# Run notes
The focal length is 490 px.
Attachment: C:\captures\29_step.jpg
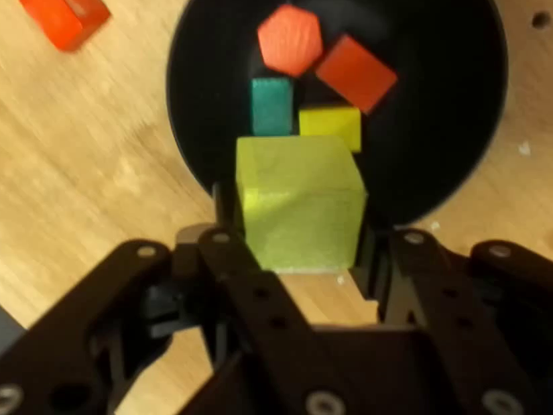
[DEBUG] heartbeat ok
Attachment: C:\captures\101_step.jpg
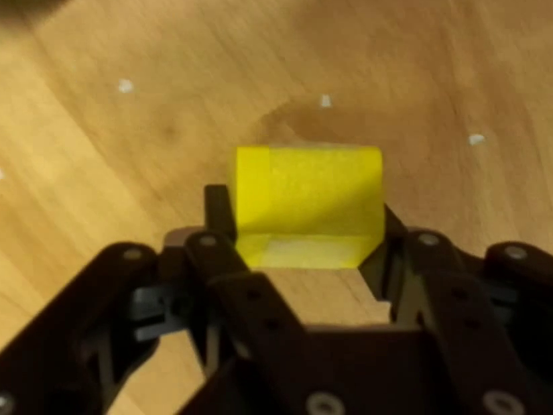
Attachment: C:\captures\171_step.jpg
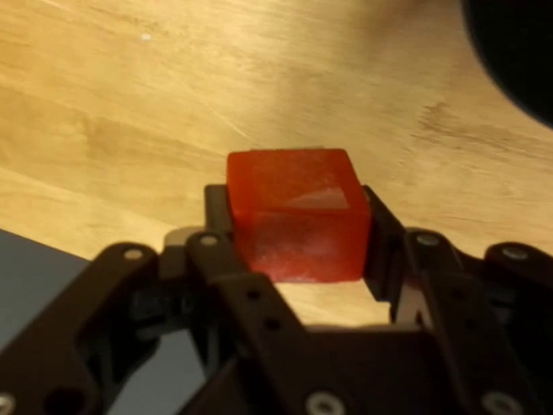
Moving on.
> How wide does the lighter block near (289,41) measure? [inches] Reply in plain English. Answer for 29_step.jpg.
It measures about 1.5in.
